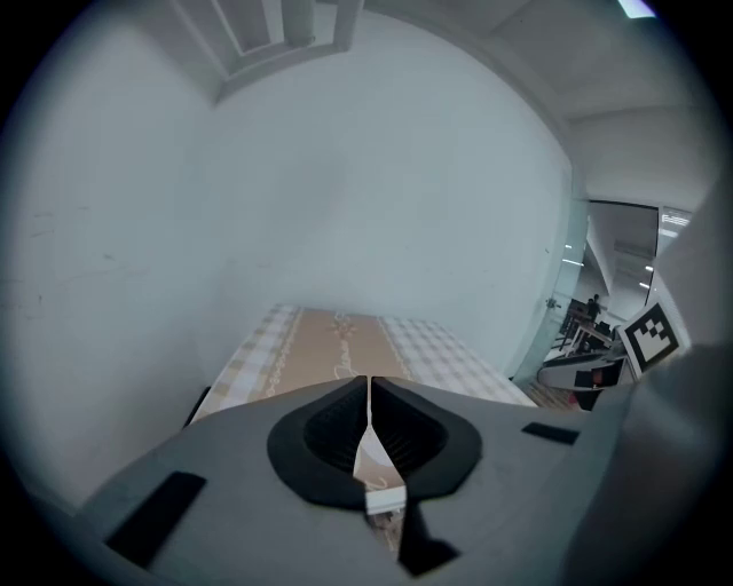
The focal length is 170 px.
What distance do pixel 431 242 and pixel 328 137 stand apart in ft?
2.112

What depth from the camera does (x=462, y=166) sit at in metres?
0.695

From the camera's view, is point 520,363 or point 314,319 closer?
point 314,319

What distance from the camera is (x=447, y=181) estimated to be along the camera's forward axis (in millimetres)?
707

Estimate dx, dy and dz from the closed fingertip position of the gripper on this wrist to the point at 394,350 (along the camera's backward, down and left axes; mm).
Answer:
(-403, 124, -71)

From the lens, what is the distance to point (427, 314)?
89.9 centimetres

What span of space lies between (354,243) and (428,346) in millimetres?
500

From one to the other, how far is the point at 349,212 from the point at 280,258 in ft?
1.123

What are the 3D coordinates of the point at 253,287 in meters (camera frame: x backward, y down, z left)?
(-0.662, -0.023, 0.493)

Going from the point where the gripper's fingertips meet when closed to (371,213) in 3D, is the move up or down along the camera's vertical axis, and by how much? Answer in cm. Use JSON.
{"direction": "up", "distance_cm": 38.9}

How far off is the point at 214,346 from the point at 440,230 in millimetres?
1260

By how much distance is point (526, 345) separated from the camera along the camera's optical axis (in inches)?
48.21

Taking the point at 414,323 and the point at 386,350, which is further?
the point at 414,323

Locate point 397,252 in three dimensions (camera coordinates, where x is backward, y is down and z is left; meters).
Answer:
(-0.766, -0.185, -0.132)

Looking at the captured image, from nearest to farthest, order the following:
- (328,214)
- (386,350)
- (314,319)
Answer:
1. (386,350)
2. (314,319)
3. (328,214)

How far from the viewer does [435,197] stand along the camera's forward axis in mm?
722

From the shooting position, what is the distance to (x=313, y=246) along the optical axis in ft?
2.216

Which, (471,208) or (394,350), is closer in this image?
(394,350)

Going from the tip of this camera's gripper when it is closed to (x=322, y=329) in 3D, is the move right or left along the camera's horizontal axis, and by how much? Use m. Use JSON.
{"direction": "left", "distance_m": 0.158}

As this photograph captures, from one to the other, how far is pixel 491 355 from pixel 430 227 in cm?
117.1

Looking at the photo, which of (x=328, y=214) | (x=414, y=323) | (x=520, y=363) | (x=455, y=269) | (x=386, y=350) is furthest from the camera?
(x=520, y=363)

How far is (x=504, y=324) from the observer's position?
3.702 ft

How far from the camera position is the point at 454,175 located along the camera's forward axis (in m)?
0.704

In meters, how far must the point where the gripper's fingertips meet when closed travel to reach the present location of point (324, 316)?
0.547

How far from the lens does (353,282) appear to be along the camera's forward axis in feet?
2.479

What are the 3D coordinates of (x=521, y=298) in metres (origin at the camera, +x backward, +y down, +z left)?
(-1.107, 0.039, -1.205)

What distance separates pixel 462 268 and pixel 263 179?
1.028 m
